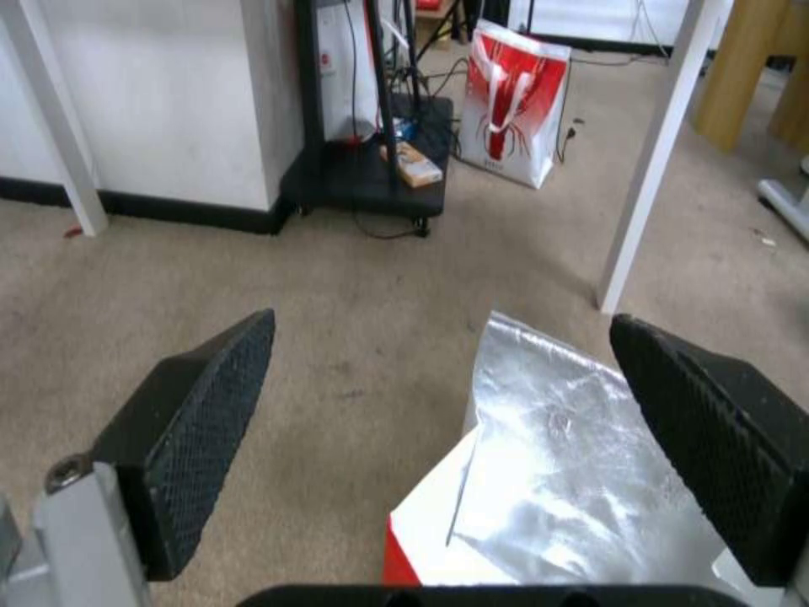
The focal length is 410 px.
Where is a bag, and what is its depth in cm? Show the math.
Pixel: (518, 72)
Opposite edges: (466, 97), (561, 111)
Size in the image = sqrt((561 - 466)^2 + (111 - 97)^2) = 96 px
Actual size ≈ 28.4 cm
Depth = focal length * actual size / size in the image = 410 * 28.4 / 96 = 121.3 cm
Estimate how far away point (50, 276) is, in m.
0.884
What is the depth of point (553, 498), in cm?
40.9
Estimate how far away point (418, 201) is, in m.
1.012
